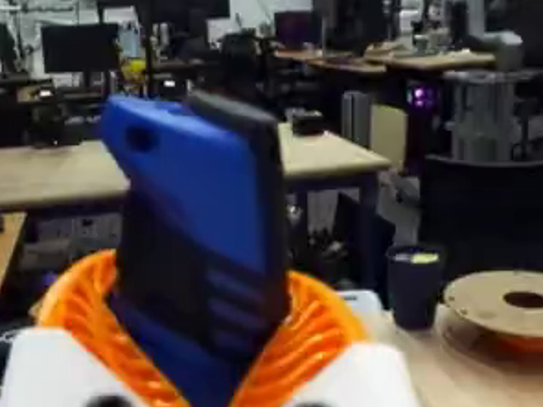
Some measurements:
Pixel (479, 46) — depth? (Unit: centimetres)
392 cm.
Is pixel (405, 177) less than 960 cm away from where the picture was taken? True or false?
True.
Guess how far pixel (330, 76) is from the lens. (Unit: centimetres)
476 cm.
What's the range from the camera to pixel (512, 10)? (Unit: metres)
3.97 m.
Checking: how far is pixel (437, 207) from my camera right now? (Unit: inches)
64 in.
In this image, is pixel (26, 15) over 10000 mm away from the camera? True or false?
False.
